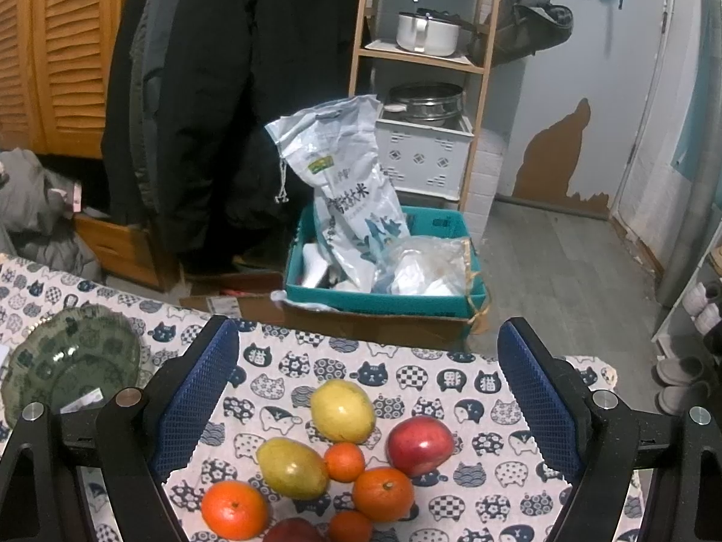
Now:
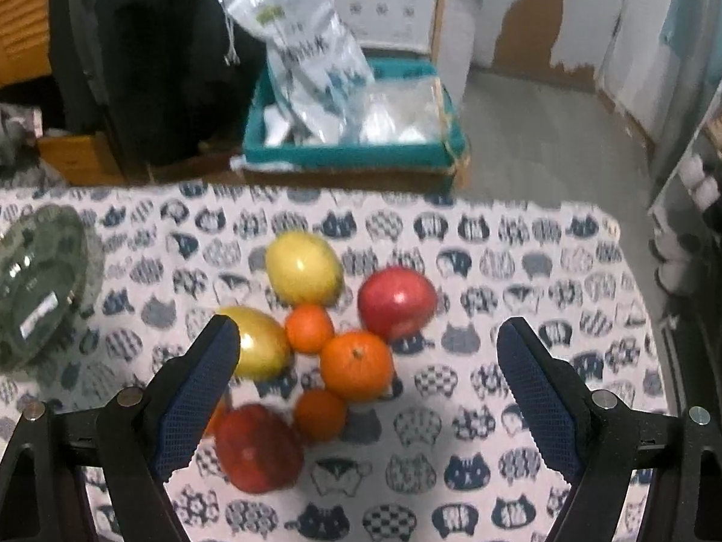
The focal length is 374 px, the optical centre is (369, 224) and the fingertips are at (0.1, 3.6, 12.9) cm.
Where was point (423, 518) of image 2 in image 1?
out of view
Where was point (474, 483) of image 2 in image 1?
out of view
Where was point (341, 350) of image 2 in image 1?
[373, 483]
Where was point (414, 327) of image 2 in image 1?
[432, 466]
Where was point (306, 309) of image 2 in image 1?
[344, 446]
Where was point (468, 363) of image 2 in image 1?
[475, 494]
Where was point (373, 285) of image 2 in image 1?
[403, 433]
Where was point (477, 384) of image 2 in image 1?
[481, 510]
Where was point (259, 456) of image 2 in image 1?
out of view
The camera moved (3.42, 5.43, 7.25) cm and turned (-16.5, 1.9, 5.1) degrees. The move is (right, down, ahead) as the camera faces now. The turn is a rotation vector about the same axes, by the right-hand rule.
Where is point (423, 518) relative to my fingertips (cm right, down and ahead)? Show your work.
Same point in image 1: out of view, so can't triangulate
Depth by eye ~ 22.5 cm
Right of the camera ~ 4.3 cm
Down from the camera ~ 23.2 cm
Offset = (right, down, depth) - fingertips = (4.3, 23.2, 22.5) - (0.1, 3.6, 12.9) = (4.2, 19.6, 9.6) cm
Between the fingers? no
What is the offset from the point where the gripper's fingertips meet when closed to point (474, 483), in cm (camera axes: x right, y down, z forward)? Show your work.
Same point in image 1: out of view, so can't triangulate
Depth by eye ~ 25.1 cm
Right of the camera ~ 8.9 cm
Down from the camera ~ 21.9 cm
Offset = (right, down, depth) - fingertips = (8.9, 21.9, 25.1) - (0.1, 3.6, 12.9) = (8.8, 18.3, 12.2) cm
Between the fingers? no
